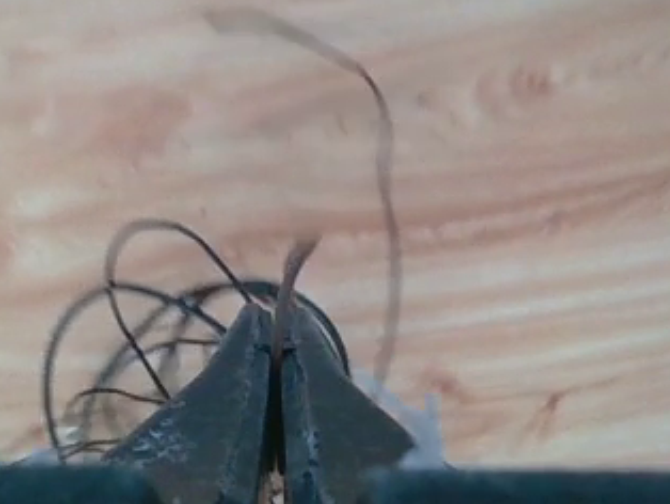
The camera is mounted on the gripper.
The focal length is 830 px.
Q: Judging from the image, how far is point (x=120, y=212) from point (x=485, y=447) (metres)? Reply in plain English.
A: 0.170 m or so.
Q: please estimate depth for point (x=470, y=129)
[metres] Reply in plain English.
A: Roughly 0.332 m.
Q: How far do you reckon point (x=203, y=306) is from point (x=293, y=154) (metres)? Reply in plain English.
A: Straight line: 0.070 m.
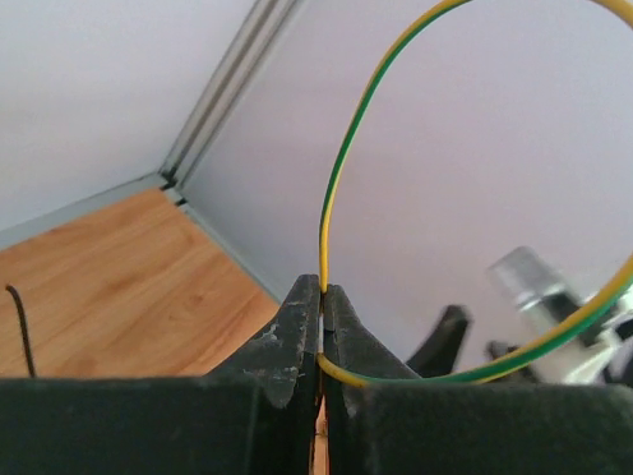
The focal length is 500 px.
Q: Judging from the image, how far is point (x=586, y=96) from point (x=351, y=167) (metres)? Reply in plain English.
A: 0.263 m or so.
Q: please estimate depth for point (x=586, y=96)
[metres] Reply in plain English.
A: Roughly 0.476 m.
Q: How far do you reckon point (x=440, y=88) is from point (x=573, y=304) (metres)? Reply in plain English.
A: Straight line: 0.359 m.
